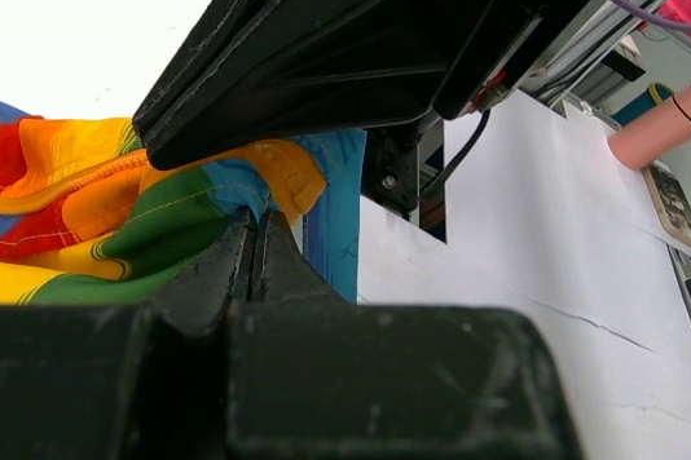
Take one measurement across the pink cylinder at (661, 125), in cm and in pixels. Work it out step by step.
Actual size ~ 6.2 cm
Opposite edges: (652, 109), (674, 147)
Size in pixels = sqrt((674 - 652)**2 + (147 - 109)**2) = 44 px
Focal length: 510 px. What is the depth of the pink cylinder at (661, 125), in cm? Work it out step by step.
Depth = focal length * actual size / size in pixels = 510 * 6.2 / 44 = 71.9 cm
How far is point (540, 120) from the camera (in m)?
0.717
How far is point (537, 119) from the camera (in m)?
0.715
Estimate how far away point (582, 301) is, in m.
0.521
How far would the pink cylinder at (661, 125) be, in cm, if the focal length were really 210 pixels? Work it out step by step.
Depth = focal length * actual size / size in pixels = 210 * 6.2 / 44 = 29.6 cm
